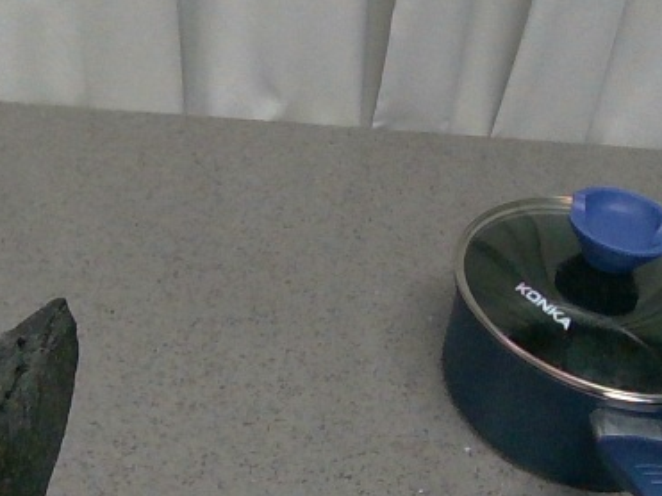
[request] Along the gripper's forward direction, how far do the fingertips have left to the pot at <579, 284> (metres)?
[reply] 0.239m
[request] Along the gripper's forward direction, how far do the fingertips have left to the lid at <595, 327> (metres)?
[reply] 0.212m
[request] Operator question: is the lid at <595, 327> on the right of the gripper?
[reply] yes
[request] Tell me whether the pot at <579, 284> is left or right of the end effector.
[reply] right
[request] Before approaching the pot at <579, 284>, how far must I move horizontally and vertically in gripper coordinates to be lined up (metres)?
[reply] right by 0.144m and down by 0.173m
